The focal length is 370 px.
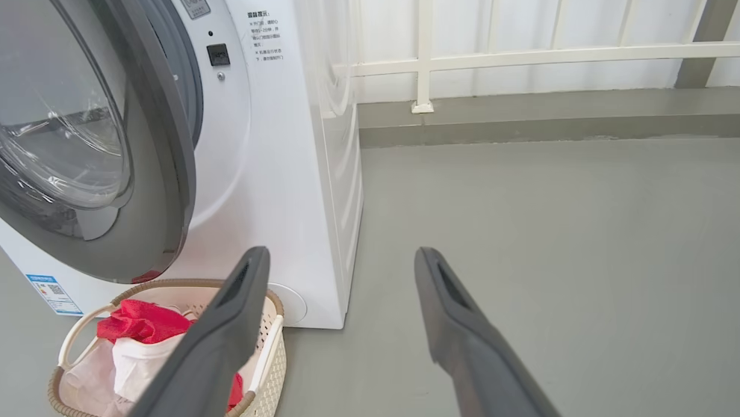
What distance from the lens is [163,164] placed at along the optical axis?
11.70 inches

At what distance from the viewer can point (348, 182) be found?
2.314 ft

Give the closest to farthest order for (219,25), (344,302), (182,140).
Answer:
(182,140) → (219,25) → (344,302)

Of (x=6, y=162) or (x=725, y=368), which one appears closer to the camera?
(x=6, y=162)

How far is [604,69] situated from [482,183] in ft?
2.308

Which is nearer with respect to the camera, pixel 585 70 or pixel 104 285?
pixel 104 285

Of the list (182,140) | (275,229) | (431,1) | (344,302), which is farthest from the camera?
(431,1)

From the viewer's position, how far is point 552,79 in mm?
1383

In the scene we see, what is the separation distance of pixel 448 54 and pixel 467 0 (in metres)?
0.165

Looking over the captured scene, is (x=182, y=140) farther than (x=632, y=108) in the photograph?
No

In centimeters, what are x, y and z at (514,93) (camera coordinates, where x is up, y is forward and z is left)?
(41.6, 142.0, -51.9)

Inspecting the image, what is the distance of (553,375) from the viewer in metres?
0.560

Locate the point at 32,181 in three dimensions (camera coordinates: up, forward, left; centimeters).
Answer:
(3.8, 44.5, 45.7)

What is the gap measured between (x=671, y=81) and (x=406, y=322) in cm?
134.8

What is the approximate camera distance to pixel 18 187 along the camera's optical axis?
0.449 m

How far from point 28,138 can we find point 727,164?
1.562m

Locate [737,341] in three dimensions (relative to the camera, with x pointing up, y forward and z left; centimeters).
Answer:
(-20.7, 59.5, -57.2)

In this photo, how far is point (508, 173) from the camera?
109.9cm

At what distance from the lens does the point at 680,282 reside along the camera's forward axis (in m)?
0.709

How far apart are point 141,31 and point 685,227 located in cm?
104.9

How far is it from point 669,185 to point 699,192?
0.202ft

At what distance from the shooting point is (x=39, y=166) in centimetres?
44.6

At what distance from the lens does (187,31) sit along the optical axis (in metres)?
0.383
